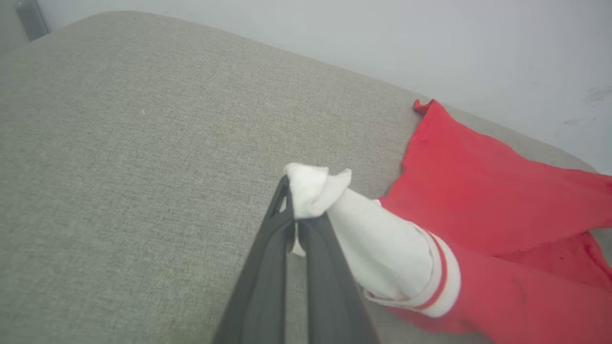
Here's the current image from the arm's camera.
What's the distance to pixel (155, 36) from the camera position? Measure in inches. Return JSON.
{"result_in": 12.5}

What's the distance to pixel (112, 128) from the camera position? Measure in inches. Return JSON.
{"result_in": 7.8}

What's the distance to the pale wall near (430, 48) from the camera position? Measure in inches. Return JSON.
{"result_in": 21.1}

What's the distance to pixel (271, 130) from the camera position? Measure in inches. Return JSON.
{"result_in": 9.6}

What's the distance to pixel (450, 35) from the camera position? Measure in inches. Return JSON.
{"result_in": 20.2}

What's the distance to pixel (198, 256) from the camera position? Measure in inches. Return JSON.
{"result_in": 6.2}

